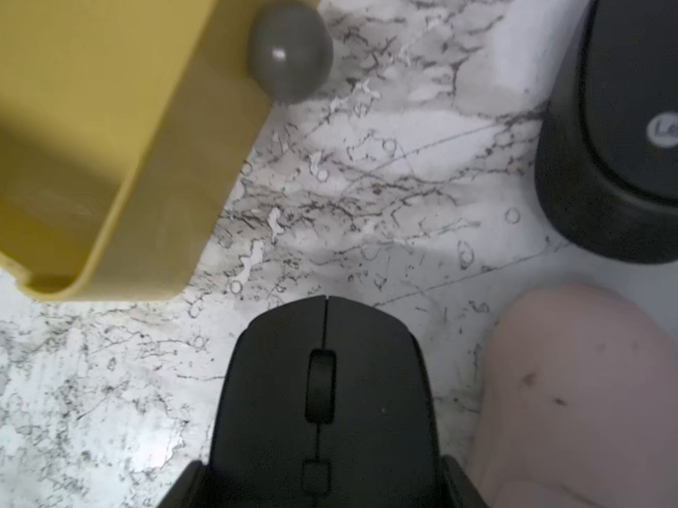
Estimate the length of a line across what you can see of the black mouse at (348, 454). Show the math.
Actual span: about 5.2 cm
Opposite edges: (210, 453), (437, 455)
Apparent span = sqrt((437 - 210)^2 + (455 - 453)^2) = 227 px
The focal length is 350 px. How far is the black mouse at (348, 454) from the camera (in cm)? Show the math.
Depth = focal length * actual span / apparent span = 350 * 5.2 / 227 = 8.0 cm
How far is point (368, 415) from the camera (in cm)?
8.3
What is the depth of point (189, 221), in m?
0.131
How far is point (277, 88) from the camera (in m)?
0.121
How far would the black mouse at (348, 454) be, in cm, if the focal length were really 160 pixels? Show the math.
Depth = focal length * actual span / apparent span = 160 * 5.2 / 227 = 3.7 cm
